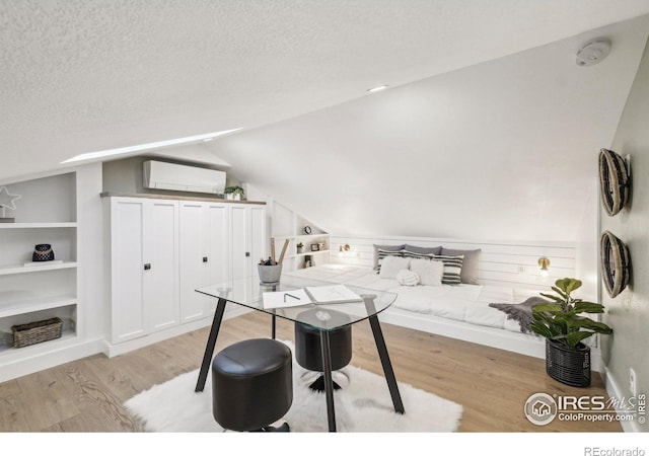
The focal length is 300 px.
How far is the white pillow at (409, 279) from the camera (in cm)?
384.2
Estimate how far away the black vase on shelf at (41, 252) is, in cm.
268.2
